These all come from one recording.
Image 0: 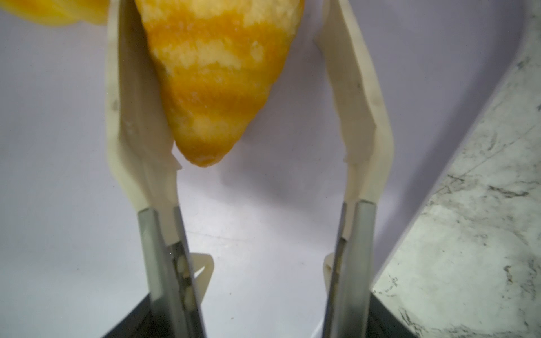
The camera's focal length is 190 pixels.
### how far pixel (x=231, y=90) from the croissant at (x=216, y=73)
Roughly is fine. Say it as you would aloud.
Eight millimetres.

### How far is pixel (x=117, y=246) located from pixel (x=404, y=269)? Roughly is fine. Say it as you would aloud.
Two hundred eight millimetres.

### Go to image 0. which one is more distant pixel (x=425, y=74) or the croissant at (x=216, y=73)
Pixel (x=425, y=74).

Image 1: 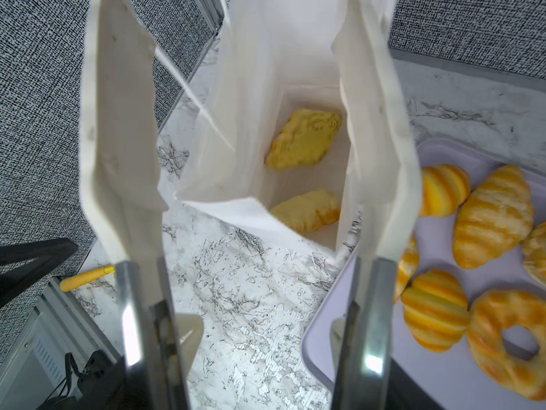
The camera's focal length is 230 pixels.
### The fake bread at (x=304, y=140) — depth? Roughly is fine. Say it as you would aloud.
Three hundred millimetres.

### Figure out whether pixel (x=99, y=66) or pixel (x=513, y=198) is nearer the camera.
Pixel (x=99, y=66).

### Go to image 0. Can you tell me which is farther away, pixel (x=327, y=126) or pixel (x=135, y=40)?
Pixel (x=327, y=126).

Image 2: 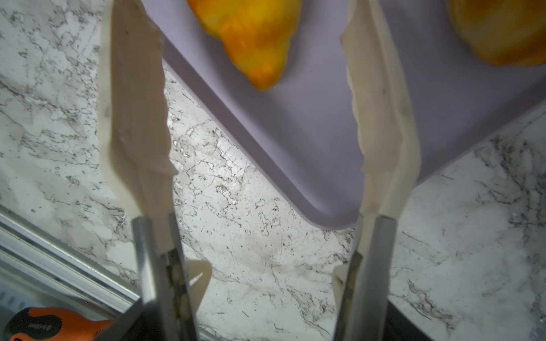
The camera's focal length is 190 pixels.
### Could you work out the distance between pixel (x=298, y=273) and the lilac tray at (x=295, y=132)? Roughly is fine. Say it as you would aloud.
One hundred thirty-eight millimetres.

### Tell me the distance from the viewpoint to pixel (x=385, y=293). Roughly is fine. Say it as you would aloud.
Sixty-seven millimetres.

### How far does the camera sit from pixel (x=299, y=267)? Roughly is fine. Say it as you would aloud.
One hundred ninety-two millimetres.

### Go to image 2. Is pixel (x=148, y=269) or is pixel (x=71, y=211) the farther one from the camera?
Pixel (x=71, y=211).

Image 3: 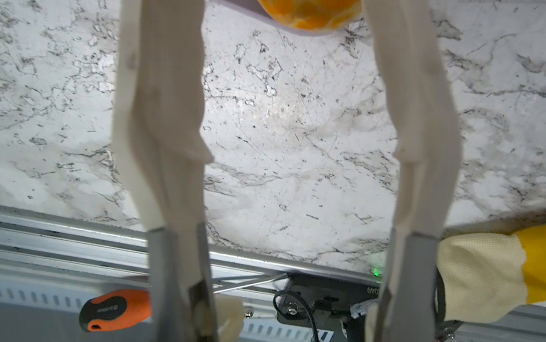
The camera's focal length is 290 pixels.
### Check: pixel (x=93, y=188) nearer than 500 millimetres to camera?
Yes.

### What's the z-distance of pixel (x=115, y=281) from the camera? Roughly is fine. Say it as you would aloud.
Three hundred six millimetres.

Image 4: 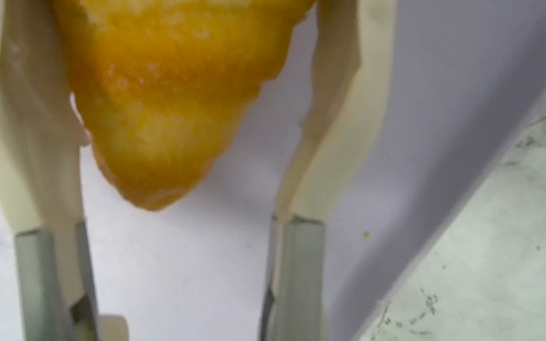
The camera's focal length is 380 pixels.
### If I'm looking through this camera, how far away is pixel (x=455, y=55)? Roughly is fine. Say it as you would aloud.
One hundred twenty-six millimetres.

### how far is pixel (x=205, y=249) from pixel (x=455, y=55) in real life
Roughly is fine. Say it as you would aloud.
Ninety-five millimetres.

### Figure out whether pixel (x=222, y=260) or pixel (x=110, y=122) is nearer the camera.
Pixel (x=110, y=122).

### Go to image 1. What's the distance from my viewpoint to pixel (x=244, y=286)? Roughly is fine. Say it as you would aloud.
Four hundred two millimetres.

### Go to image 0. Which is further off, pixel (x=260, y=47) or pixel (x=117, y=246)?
Pixel (x=117, y=246).

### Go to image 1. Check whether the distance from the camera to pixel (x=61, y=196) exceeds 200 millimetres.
Yes.

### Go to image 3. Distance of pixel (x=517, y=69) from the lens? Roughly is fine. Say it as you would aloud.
One hundred seventy millimetres.

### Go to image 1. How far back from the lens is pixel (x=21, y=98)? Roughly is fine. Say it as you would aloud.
Three hundred fifty-seven millimetres.

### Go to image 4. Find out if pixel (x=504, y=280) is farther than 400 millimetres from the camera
No.

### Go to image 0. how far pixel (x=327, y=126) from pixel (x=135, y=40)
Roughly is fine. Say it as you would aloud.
One hundred millimetres.

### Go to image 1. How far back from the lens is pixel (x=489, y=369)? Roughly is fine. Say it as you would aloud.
Two hundred eighty-seven millimetres.

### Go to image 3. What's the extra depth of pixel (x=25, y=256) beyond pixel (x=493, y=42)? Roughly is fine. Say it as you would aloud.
One hundred thirty-two millimetres.

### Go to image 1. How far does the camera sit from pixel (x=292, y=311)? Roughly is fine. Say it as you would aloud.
Three hundred seventy-three millimetres.

